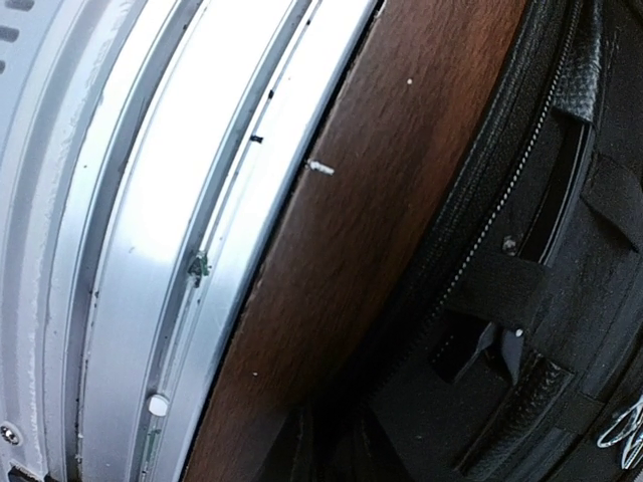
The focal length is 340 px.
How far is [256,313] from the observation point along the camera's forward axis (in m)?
0.09

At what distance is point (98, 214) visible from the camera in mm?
79

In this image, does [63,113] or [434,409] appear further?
[434,409]

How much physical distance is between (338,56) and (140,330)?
3.66 inches

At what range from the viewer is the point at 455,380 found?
0.301 ft

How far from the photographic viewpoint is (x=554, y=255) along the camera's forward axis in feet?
0.27

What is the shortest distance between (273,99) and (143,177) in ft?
0.13

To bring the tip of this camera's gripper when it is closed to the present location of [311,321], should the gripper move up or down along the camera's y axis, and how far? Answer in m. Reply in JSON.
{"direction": "up", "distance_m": 0.032}

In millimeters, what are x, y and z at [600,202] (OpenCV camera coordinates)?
(88, -12, 84)

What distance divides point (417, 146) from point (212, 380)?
8.8cm

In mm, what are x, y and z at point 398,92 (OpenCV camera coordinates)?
(19, -38, 81)

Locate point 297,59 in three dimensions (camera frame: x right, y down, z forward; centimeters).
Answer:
(-0.7, -4.5, 7.8)

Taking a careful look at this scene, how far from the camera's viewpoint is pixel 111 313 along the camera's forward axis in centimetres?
8.4

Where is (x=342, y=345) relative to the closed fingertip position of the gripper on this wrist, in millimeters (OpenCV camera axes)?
(3, -25, 0)

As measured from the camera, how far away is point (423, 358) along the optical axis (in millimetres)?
91

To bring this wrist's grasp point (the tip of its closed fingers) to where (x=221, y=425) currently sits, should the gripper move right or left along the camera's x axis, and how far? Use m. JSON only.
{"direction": "left", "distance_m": 0.035}

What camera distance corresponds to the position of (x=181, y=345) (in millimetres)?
89

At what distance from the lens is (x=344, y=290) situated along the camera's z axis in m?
0.09

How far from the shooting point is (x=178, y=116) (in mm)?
77

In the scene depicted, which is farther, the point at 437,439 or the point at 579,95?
the point at 437,439

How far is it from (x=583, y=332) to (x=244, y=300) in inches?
4.51

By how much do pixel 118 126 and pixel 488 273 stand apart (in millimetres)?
106

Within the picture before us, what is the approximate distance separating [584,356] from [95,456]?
0.628ft

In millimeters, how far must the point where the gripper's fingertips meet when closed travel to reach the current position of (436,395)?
33

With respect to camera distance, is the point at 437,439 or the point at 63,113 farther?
the point at 437,439
